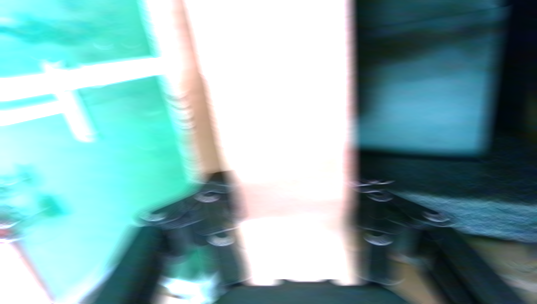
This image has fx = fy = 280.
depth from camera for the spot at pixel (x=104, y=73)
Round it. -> 75 cm
